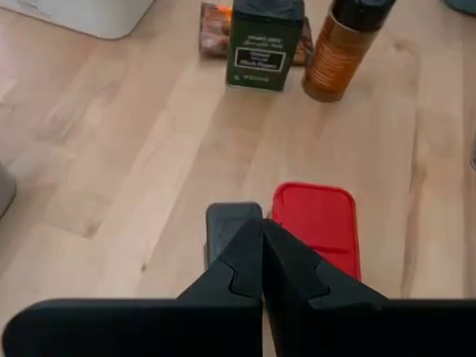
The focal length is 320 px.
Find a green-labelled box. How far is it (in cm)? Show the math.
Location: (257, 45)
Opposite edges: (230, 38), (296, 46)
Size in the image = √((296 - 230)² + (46 - 38)²) = 66 px
Real size ≈ 5.7 cm
Distance = focal length × real size / size in the image = 320 × 5.7 / 66 = 27.6 cm
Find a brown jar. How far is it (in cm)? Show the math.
Location: (340, 50)
Opposite edges: (321, 31), (364, 55)
Size in the image = √((364 - 321)² + (55 - 31)²) = 49 px
Real size ≈ 4.2 cm
Distance = focal length × real size / size in the image = 320 × 4.2 / 49 = 27.4 cm
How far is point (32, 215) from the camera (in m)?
0.247
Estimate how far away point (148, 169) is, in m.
0.272
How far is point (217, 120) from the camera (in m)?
0.299
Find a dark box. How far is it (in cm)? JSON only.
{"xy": [232, 220], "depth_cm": 17.2}
